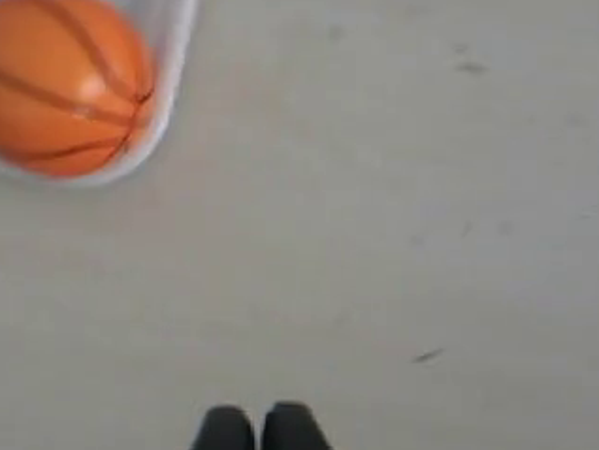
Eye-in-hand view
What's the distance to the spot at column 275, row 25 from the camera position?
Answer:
31.1 cm
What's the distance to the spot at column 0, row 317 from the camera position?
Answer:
31.1 cm
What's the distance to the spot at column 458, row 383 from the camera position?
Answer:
27.9 cm
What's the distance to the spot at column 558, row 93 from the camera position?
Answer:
28.9 cm
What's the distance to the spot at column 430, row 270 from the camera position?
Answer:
28.6 cm
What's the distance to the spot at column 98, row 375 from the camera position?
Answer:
30.0 cm
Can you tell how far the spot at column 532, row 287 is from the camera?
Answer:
28.0 cm
